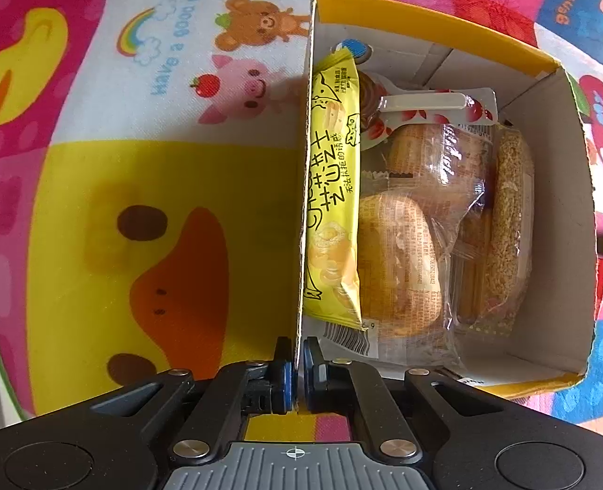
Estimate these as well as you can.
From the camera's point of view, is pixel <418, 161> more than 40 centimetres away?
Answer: no
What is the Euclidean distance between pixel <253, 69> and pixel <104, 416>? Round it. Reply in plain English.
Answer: About 22 centimetres, straight-line.
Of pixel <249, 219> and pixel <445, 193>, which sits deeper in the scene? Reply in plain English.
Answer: Pixel <249, 219>, I'd say.
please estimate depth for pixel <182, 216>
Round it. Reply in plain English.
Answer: Close to 20 centimetres.
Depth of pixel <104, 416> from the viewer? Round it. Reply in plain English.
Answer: It's about 6 centimetres away.
